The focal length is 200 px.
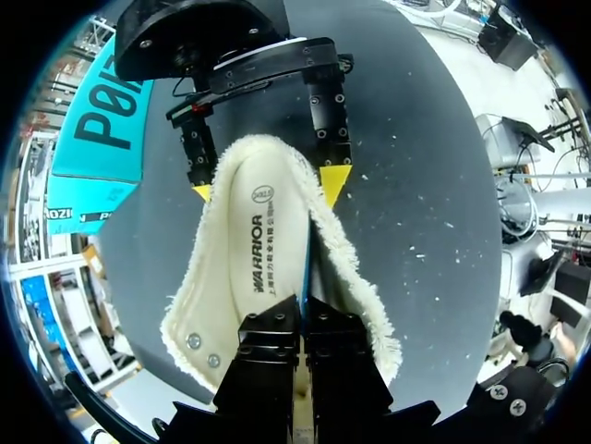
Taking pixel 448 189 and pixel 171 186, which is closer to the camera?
pixel 448 189

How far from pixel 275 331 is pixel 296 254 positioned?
46mm

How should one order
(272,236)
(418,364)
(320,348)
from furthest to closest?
1. (418,364)
2. (272,236)
3. (320,348)

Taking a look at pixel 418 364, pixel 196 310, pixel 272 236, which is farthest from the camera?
pixel 418 364

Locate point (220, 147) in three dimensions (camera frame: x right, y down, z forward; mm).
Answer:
(-76, -75, 163)

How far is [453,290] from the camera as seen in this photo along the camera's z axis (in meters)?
0.129

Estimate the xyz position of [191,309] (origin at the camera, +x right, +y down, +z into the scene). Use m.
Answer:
(-0.058, 0.044, 0.086)

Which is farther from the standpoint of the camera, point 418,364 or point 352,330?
point 418,364

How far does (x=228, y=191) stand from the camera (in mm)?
126

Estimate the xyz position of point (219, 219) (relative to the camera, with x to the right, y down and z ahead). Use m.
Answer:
(-0.052, -0.005, 0.117)

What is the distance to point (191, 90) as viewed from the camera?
6.67 inches

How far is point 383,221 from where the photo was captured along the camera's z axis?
0.140m

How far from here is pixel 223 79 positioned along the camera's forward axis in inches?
3.17

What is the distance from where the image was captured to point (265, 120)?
0.153 m

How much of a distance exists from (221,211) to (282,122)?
0.092 metres

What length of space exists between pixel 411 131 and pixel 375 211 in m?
0.078

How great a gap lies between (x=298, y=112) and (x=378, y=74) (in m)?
0.089

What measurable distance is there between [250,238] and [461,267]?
176 millimetres

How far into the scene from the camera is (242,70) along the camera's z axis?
0.077m

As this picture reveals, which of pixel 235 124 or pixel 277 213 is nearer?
pixel 277 213

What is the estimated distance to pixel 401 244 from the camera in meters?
0.138

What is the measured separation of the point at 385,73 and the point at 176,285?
1.023 feet

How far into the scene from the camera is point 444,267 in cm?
13.1
